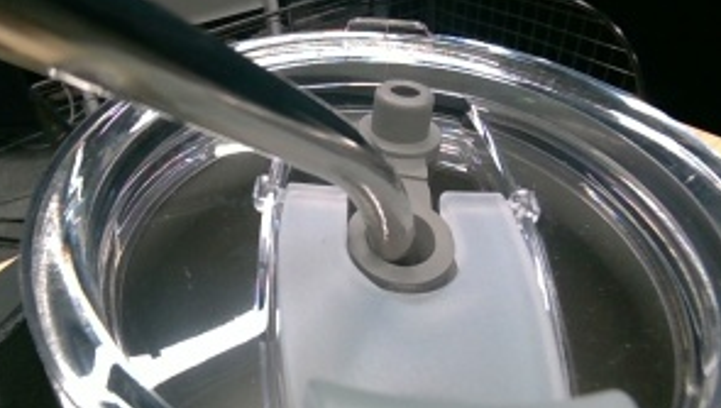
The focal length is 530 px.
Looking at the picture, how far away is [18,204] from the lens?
4.979 ft

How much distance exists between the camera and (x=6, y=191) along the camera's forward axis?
1563 millimetres

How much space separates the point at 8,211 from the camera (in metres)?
1.49

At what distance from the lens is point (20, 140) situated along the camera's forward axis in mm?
1793

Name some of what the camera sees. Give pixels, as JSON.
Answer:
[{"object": "metal straw", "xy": [123, 37]}, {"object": "clear lid", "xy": [426, 279]}]
